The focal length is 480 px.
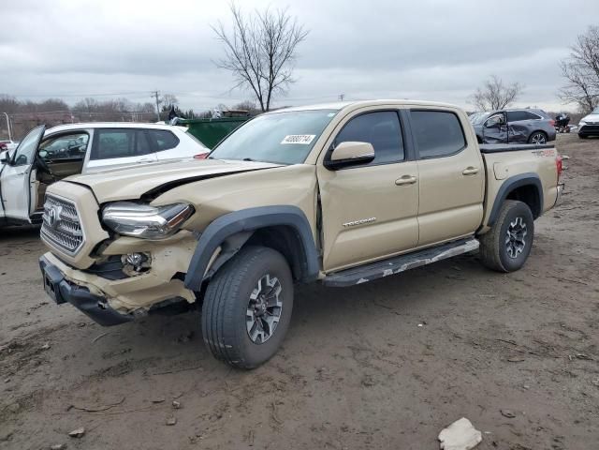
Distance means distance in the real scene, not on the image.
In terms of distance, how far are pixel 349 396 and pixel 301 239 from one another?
1078mm

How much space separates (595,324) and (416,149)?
2.09m

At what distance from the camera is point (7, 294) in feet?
16.7

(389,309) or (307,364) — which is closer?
(307,364)

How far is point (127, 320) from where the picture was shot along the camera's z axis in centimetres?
296

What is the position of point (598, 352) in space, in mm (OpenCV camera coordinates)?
(2191, 936, 3521)

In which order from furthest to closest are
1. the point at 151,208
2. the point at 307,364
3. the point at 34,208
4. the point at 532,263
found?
the point at 34,208, the point at 532,263, the point at 307,364, the point at 151,208

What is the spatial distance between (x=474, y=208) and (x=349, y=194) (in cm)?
179

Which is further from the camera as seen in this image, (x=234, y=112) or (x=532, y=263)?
(x=234, y=112)

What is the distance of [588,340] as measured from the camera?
3.72m

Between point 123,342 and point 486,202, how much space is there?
12.1 ft

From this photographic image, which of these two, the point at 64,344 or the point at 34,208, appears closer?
the point at 64,344

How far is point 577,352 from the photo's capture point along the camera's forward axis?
355 cm

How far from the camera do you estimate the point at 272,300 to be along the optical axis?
3.40 meters

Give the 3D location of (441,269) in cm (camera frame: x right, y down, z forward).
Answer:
(166, 52, 562)

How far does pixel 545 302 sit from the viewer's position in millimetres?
4527

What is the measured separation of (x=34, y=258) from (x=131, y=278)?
4.49 meters

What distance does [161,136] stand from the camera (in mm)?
7699

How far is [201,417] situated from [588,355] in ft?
9.03

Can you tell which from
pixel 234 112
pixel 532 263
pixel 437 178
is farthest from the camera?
pixel 234 112

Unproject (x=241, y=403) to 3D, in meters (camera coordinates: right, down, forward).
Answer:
(-0.36, 1.10, 2.96)

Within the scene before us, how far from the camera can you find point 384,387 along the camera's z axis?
3115mm

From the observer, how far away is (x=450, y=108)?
16.0 ft
